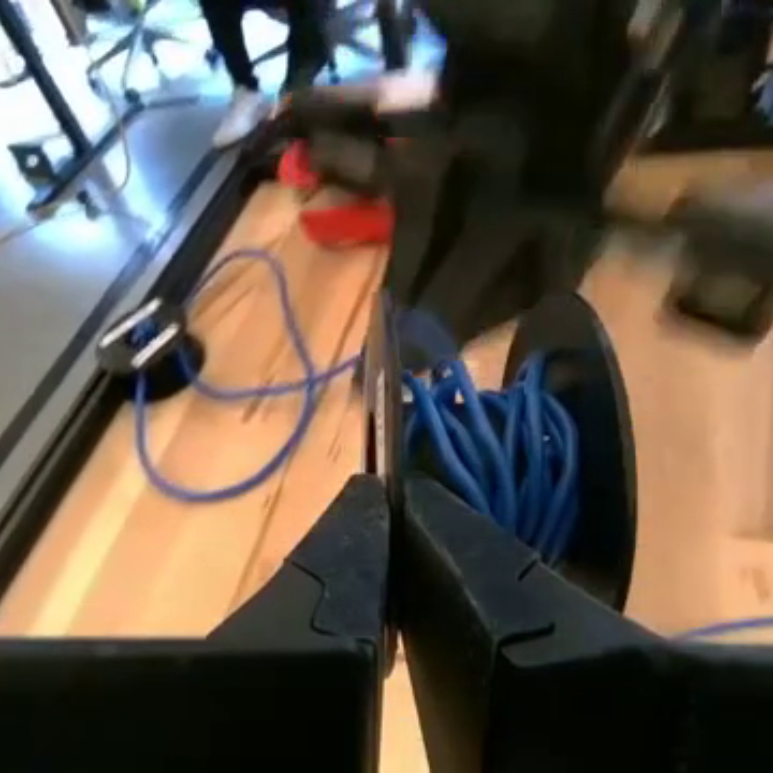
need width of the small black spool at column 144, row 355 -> Approximately 57 millimetres
